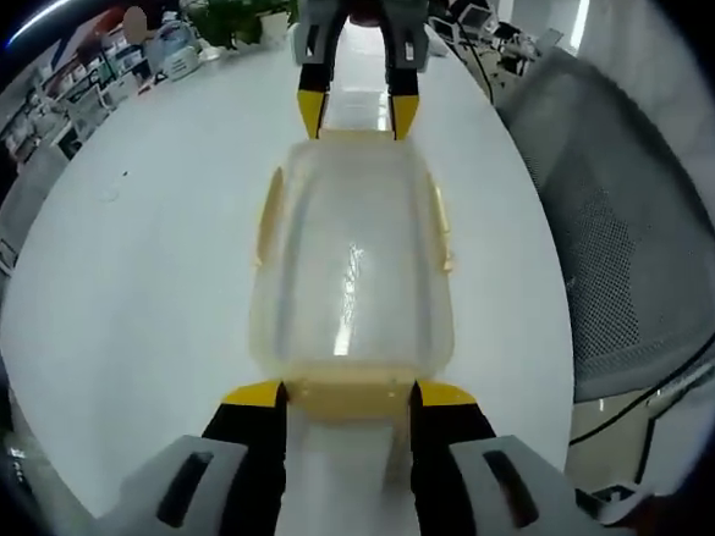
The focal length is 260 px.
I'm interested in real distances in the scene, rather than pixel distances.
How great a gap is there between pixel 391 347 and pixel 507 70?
4.09 meters

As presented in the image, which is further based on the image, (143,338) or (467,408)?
(143,338)

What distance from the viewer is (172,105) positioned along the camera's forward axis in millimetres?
380

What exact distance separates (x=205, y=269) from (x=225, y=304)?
41mm

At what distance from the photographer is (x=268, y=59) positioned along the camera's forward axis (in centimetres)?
45.4

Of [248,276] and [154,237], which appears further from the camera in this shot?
[154,237]

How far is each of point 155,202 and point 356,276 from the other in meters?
0.27

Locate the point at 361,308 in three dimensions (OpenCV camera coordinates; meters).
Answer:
(0.002, 0.026, 0.167)

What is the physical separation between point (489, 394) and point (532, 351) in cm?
5.1

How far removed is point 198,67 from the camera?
51.6 cm

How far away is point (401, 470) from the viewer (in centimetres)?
12.8

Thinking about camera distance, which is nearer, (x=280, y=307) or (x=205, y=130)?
(x=280, y=307)

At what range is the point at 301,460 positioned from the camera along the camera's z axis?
0.433ft

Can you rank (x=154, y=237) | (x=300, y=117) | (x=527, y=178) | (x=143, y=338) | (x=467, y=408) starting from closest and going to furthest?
(x=467, y=408) < (x=143, y=338) < (x=154, y=237) < (x=527, y=178) < (x=300, y=117)

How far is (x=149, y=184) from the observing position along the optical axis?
9.99 inches

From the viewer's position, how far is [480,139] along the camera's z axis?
275mm

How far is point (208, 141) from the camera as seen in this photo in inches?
11.22

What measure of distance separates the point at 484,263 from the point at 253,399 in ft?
0.62

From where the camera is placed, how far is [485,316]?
17.5 cm

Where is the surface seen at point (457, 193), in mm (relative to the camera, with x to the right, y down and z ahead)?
(96, -71, 229)

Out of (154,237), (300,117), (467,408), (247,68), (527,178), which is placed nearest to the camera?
(467,408)

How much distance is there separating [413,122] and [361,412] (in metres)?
0.32

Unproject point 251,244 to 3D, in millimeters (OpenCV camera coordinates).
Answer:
(-90, -19, 205)
